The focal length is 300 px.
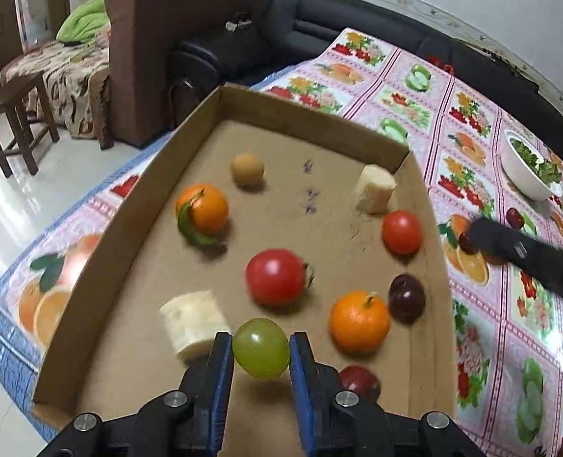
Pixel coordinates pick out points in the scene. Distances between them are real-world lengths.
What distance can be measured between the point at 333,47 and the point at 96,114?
1280 mm

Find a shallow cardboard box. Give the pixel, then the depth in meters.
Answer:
[79,285], 0.122 meters

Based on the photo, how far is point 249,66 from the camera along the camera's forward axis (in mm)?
1259

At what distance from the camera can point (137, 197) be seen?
171mm

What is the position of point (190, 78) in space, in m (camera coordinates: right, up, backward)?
(-0.389, 0.683, -1.195)

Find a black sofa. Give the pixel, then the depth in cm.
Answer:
(324, 16), 126.5 cm

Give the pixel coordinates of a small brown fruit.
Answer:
[247, 169]

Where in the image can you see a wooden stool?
(15, 124)

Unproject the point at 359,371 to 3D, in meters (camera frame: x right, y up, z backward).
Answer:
(0.042, -0.074, -0.142)

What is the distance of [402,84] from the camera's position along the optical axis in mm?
484

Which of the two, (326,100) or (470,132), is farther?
(470,132)

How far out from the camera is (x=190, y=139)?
0.774ft

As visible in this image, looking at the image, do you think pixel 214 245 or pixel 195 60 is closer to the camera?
pixel 214 245

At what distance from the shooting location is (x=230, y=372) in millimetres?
97

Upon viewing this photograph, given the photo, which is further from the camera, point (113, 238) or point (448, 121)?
point (448, 121)

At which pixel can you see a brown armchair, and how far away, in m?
(177, 40), 1.136 m

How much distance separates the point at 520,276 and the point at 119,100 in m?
1.538

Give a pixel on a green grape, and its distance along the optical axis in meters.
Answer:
(261, 348), 0.111 meters

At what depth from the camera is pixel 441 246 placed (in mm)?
203

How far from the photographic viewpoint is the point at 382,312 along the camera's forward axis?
158 millimetres

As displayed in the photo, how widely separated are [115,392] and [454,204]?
368 millimetres

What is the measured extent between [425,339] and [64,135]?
1.984 m

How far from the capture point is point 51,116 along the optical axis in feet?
4.254
